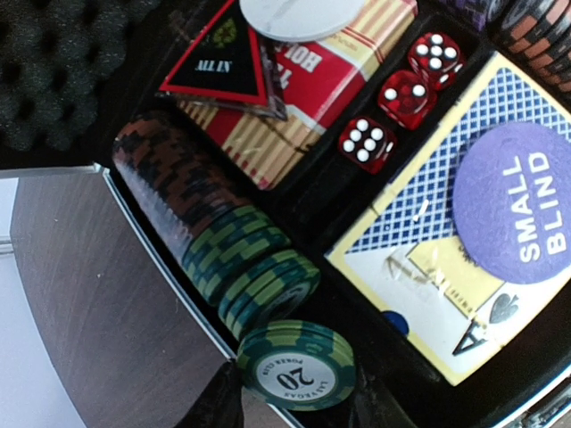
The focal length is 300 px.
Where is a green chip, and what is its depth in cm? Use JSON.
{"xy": [262, 267], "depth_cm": 9.4}
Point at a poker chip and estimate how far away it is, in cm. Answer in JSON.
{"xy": [298, 366], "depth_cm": 8.2}
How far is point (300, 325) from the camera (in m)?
0.085
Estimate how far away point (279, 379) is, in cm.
8.5
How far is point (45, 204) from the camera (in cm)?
26.8
